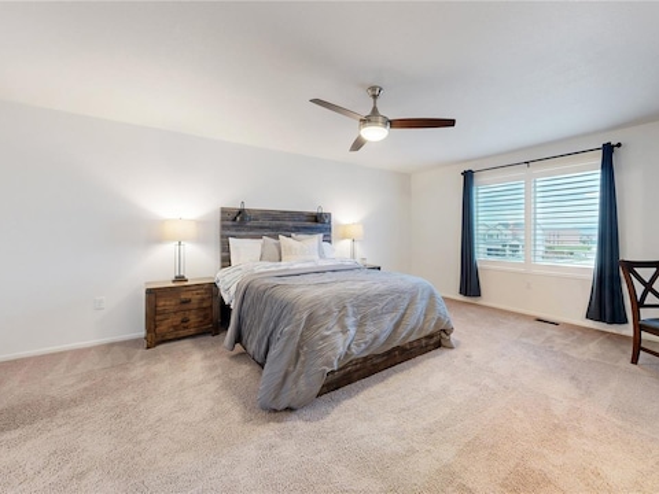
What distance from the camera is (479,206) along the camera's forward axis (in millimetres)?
4788

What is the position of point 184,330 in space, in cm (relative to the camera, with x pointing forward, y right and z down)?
(348, -157, 92)

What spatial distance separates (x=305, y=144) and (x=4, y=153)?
9.76ft

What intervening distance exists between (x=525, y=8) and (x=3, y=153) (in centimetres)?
443

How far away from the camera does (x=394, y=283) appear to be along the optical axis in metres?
2.77

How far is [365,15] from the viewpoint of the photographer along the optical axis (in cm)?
169

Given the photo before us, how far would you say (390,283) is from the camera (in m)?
2.77

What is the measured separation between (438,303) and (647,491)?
5.91 feet

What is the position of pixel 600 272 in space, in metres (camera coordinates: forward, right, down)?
(3.28, 3.30, 0.31)

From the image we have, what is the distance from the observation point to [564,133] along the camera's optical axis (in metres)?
3.40

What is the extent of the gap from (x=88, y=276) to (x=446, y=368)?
12.5ft

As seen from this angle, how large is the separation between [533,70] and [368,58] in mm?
1288

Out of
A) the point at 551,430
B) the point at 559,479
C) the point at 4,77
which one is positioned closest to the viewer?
the point at 559,479

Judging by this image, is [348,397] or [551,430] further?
[348,397]

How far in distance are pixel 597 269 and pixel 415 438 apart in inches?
130

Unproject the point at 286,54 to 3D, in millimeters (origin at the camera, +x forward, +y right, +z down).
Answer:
(2105, -281, -1344)

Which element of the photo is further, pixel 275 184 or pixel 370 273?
pixel 275 184

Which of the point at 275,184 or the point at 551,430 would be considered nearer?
the point at 551,430

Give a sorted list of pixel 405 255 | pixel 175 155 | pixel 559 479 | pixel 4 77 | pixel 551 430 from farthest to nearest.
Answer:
pixel 405 255 → pixel 175 155 → pixel 4 77 → pixel 551 430 → pixel 559 479

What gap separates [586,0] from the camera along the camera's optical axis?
1.48 meters

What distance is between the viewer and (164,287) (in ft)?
11.0

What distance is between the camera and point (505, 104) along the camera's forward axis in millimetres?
2718

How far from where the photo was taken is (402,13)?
5.44 ft
